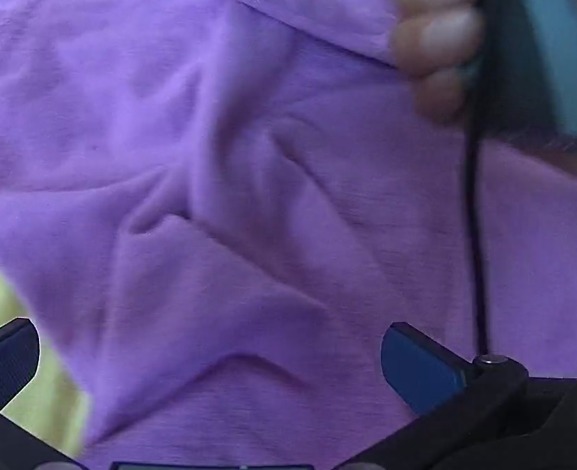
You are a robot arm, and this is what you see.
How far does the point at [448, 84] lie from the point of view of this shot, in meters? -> 0.146 m
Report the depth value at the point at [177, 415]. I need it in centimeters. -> 15.4 cm
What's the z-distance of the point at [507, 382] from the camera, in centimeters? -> 8.8 cm
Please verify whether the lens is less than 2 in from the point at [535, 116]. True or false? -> False
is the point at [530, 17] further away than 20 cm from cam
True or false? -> False
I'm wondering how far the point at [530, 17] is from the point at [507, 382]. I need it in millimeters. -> 94 mm
